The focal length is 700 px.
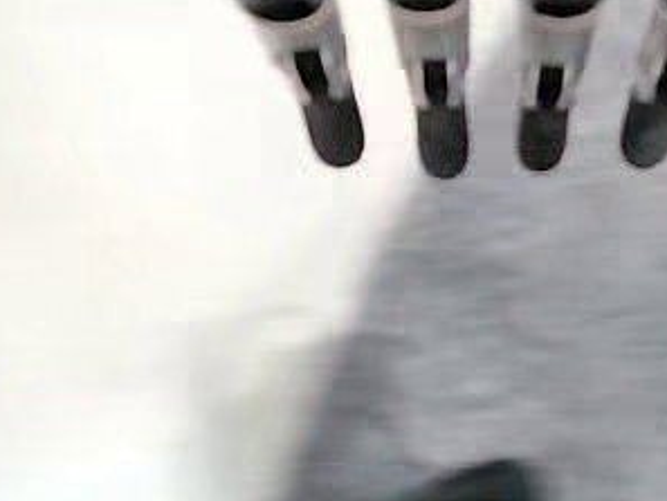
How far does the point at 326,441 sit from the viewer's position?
1.995 ft

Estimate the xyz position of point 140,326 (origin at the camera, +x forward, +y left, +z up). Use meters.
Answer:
(0.672, 0.166, -0.070)

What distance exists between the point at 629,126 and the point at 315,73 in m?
0.065

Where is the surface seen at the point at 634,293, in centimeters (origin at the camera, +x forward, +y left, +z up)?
(59.1, -26.9, -3.6)

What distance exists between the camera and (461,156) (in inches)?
7.13

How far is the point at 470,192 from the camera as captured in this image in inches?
25.51

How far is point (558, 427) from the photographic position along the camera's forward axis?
22.44 inches

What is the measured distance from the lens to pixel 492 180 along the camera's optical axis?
647mm

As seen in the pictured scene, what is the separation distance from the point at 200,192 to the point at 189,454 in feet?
0.783

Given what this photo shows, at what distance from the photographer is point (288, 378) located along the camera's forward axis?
63.2 cm

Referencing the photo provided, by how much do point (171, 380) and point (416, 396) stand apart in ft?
0.706

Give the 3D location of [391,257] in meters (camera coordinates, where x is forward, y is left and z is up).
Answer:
(0.645, -0.054, -0.006)

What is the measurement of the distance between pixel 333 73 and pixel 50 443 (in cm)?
60.0

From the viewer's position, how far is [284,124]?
703mm

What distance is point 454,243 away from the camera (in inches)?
25.05

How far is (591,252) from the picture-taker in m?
0.609
